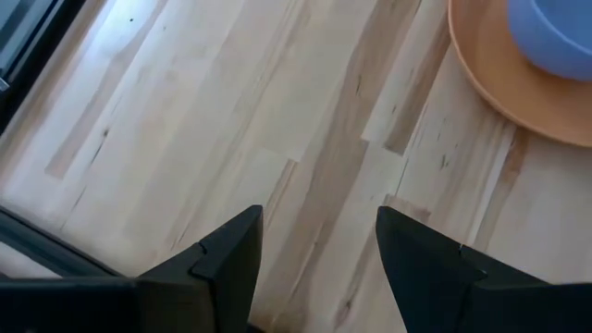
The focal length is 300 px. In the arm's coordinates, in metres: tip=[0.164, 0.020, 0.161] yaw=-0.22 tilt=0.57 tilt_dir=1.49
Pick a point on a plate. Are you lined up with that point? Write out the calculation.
Plate: pixel (543, 101)
Where the gripper would land: (326, 229)
Offset right in the image ≈ 0.216 m
Offset up in the image ≈ 0.123 m
Image right, in the arm's axes = (cos(yaw), sin(yaw)) = (cos(-0.22), sin(-0.22)) = (0.976, -0.218)
Image up, in the arm's axes = (-sin(yaw), cos(yaw)) = (0.218, 0.976)
Move = offset right × image right + offset up × image up = 0.216 × (0.976, -0.218) + 0.123 × (0.218, 0.976) = (0.238, 0.073) m
New position = tip + move = (0.164, 0.020) + (0.238, 0.073) = (0.402, 0.093) m
Distance to move = √(0.238² + 0.073²) = 0.249 m
Lined up (within 0.02 m)? 0.249 ≥ 0.02, so no
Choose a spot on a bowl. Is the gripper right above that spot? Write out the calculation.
Bowl: pixel (548, 52)
Where the gripper would land: (326, 229)
Offset right in the image ≈ 0.184 m
Offset up in the image ≈ 0.140 m
Image right, in the arm's axes = (cos(yaw), sin(yaw)) = (cos(-0.22), sin(-0.22)) = (0.976, -0.218)
Image up, in the arm's axes = (-sin(yaw), cos(yaw)) = (0.218, 0.976)
Move = offset right × image right + offset up × image up = 0.184 × (0.976, -0.218) + 0.140 × (0.218, 0.976) = (0.210, 0.097) m
New position = tip + move = (0.164, 0.020) + (0.210, 0.097) = (0.374, 0.117) m
Distance to move = √(0.210² + 0.097²) = 0.231 m
Lined up (within 0.02 m)? 0.231 ≥ 0.02, so no
